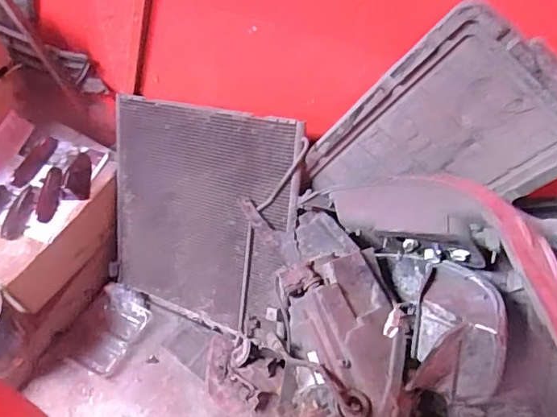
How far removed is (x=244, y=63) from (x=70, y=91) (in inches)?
21.77

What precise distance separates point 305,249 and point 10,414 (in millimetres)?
767

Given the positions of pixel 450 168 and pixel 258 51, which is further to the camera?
pixel 258 51

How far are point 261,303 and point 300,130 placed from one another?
401mm

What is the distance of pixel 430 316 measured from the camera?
2.531 ft

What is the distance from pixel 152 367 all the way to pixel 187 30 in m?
0.860

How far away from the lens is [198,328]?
1388mm

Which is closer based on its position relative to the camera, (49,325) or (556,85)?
(556,85)

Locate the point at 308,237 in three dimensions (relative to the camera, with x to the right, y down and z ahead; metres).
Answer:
(0.061, 0.059, 1.046)

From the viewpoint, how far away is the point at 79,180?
1310 millimetres

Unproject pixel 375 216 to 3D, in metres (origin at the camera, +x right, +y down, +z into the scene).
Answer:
(0.176, 0.014, 0.936)

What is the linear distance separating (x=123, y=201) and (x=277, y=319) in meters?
0.531

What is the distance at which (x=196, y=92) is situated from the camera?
127.7cm

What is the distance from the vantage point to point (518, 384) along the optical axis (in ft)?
2.574

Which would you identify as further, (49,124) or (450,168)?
(49,124)

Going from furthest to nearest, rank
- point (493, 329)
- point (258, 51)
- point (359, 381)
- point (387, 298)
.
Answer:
point (258, 51) → point (387, 298) → point (359, 381) → point (493, 329)

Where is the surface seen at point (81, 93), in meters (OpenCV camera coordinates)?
(-0.559, -0.325, 1.406)

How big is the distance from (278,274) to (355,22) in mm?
556

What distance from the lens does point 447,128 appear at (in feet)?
3.036

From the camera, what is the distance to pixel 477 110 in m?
0.889

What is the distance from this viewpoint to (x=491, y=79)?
0.846 metres

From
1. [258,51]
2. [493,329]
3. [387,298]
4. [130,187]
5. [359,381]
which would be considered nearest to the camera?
[493,329]

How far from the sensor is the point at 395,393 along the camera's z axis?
2.592ft
